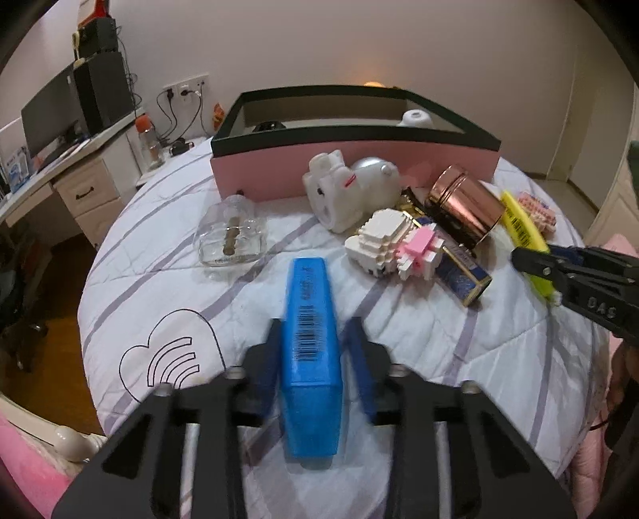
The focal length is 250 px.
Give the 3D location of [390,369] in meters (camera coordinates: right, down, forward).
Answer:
(0.027, 0.038, 0.079)

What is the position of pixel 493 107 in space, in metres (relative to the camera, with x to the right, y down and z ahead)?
(1.367, -1.174, 1.203)

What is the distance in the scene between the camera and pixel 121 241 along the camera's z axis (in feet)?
0.55

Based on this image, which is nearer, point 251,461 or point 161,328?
point 251,461

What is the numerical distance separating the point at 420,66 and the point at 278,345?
1601 millimetres

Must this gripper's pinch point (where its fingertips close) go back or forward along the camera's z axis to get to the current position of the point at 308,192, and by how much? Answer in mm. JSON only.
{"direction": "forward", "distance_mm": 39}

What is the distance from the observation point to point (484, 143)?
0.18 meters

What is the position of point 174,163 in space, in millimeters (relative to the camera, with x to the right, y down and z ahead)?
(-178, -126, 260)

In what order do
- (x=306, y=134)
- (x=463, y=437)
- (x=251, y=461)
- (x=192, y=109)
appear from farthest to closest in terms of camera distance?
1. (x=192, y=109)
2. (x=306, y=134)
3. (x=251, y=461)
4. (x=463, y=437)

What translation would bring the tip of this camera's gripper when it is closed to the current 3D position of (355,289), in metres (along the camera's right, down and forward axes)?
(0.023, -0.020, 0.003)

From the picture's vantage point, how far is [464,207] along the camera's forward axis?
139 mm

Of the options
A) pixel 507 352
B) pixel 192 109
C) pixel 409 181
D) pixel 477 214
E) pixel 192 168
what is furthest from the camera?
pixel 192 109

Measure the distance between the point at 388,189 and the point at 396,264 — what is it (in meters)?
0.05

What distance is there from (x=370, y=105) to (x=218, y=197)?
296 millimetres

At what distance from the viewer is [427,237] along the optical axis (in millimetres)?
124

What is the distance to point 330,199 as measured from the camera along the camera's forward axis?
147mm

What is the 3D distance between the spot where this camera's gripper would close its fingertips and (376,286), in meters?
0.04

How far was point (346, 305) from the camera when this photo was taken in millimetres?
127

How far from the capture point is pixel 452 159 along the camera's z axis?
0.611 feet

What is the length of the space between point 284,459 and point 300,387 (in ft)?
0.11

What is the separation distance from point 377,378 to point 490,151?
0.791 ft

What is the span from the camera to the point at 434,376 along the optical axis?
0.10 m

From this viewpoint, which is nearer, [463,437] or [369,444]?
[463,437]

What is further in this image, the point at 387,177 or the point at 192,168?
the point at 192,168

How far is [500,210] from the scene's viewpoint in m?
0.13

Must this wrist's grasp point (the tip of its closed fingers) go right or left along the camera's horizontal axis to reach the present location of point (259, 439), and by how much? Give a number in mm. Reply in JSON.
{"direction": "left", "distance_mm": 22}

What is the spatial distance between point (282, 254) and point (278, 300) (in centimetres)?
3.3
